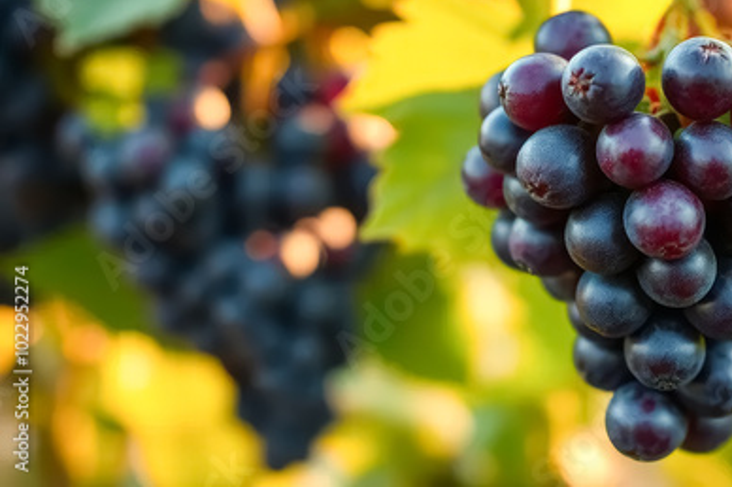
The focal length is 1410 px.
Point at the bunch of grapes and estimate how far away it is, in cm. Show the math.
Location: (238, 229)
Endpoints: (163, 29), (306, 455)
Span in pixels = sqrt((306 - 163)**2 + (455 - 29)**2) = 449 px
Physical span ~ 14.2 cm
Distance = focal length * physical span / span in pixels = 1410 * 14.2 / 449 = 44.6 cm
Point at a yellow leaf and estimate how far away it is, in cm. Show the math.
Location: (438, 44)
Endpoints: (346, 99), (519, 8)
Span in pixels = sqrt((519 - 346)**2 + (99 - 8)**2) = 195 px
Physical span ~ 5.5 cm
Distance = focal length * physical span / span in pixels = 1410 * 5.5 / 195 = 39.8 cm
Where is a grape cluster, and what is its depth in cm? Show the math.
Location: (659, 206)
Endpoints: (651, 459), (674, 48)
Span in pixels = sqrt((674 - 651)**2 + (459 - 48)**2) = 412 px
Physical span ~ 8.4 cm
Distance = focal length * physical span / span in pixels = 1410 * 8.4 / 412 = 28.7 cm
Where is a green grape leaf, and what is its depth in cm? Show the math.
Location: (429, 178)
Endpoints: (429, 248), (432, 93)
Span in pixels = sqrt((432 - 429)**2 + (248 - 93)**2) = 155 px
Physical span ~ 4.2 cm
Distance = focal length * physical span / span in pixels = 1410 * 4.2 / 155 = 38.2 cm
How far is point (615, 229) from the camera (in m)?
0.282
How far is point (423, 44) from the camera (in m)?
0.394
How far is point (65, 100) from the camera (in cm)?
48.1
